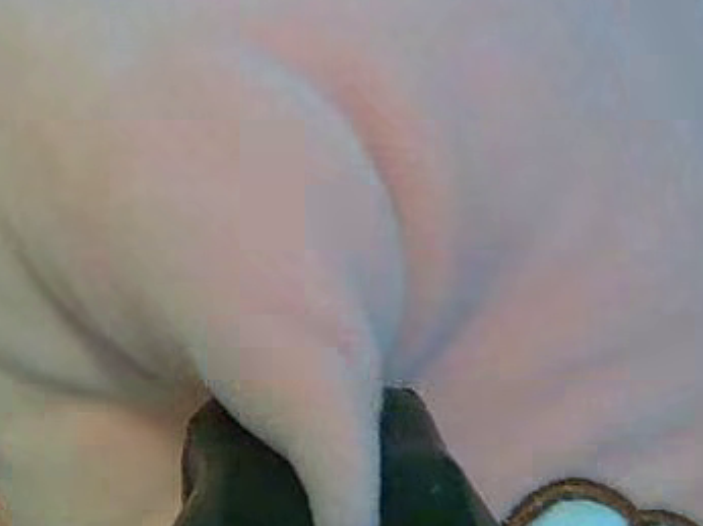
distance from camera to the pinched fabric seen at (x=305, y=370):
7.2 cm
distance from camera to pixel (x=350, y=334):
7.7 cm
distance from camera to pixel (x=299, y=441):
6.9 cm
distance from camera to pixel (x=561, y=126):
13.7 cm
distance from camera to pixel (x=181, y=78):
10.0 cm
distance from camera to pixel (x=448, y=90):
12.2 cm
